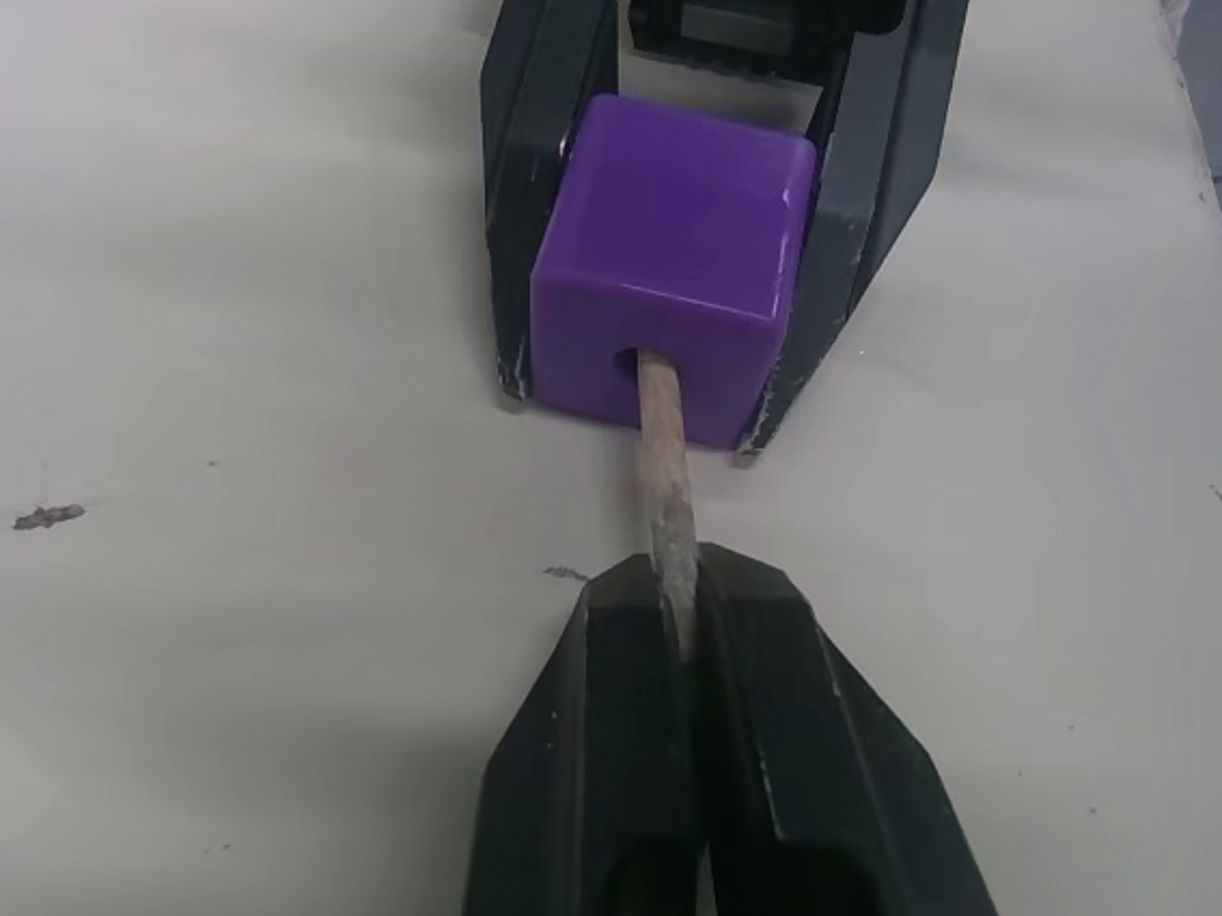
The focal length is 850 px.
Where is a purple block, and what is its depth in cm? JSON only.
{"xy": [669, 255], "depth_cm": 9.5}
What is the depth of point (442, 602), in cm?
10.1
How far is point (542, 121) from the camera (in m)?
0.103
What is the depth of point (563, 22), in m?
0.108
